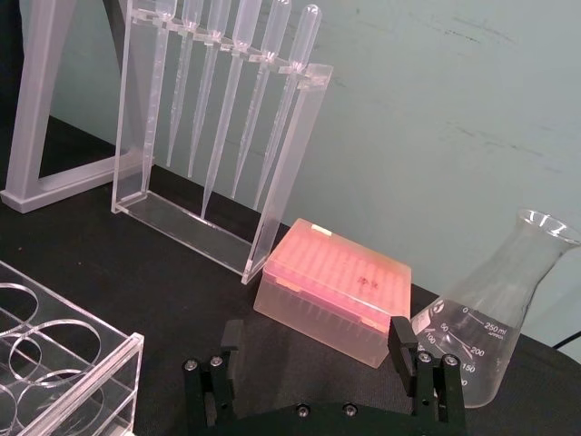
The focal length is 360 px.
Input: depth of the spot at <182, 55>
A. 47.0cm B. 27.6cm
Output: B. 27.6cm
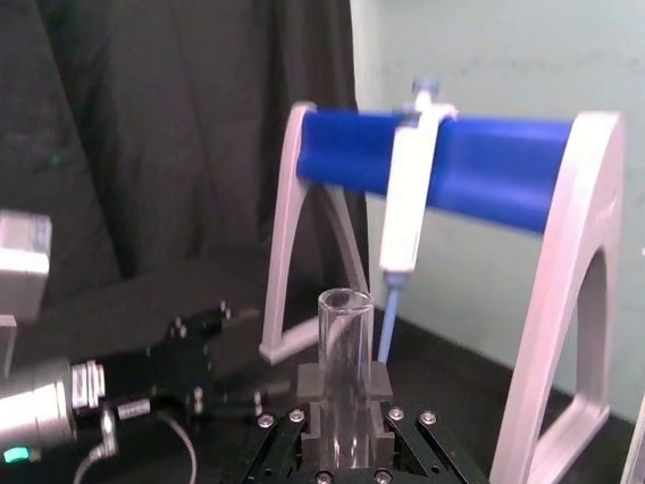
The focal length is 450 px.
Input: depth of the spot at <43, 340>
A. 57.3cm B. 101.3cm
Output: A. 57.3cm
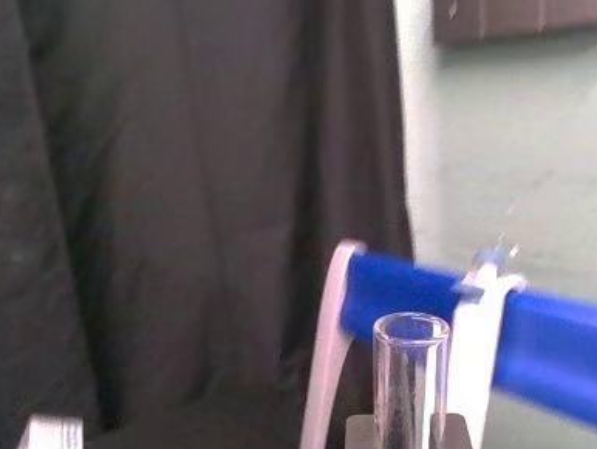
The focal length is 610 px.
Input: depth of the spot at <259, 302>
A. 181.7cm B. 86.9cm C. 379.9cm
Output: B. 86.9cm
